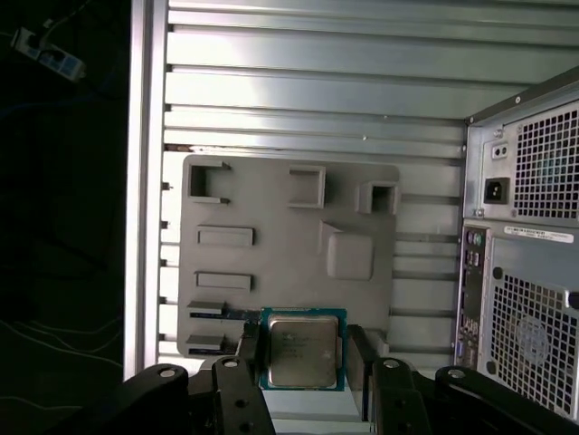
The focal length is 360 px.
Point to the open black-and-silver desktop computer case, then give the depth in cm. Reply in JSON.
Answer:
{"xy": [529, 227], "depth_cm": 26.2}

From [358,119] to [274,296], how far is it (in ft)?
0.657

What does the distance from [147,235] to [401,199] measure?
26.6 centimetres

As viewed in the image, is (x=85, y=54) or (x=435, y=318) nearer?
(x=435, y=318)

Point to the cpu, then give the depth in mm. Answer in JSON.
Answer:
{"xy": [303, 350], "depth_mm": 154}

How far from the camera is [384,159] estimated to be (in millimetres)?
366

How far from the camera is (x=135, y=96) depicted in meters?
0.362

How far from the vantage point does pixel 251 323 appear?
0.497 feet

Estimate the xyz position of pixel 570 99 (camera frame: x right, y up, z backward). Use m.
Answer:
(0.190, 0.084, -0.238)

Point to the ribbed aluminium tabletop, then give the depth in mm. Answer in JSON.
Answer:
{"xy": [317, 91], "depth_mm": 362}

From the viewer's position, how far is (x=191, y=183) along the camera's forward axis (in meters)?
0.326

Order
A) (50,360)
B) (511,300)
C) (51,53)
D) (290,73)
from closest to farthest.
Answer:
1. (511,300)
2. (290,73)
3. (51,53)
4. (50,360)

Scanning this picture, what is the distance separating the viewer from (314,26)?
358mm

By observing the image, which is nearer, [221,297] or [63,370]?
[221,297]

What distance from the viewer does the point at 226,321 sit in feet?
1.204

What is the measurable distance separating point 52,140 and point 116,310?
611 millimetres

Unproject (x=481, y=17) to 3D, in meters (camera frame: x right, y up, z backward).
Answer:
(0.195, 0.207, -0.356)

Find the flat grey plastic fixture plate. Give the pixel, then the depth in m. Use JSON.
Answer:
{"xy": [272, 218], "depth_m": 0.363}

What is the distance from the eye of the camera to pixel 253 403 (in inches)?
3.46

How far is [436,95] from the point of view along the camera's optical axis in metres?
0.361

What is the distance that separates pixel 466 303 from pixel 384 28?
11.19 inches
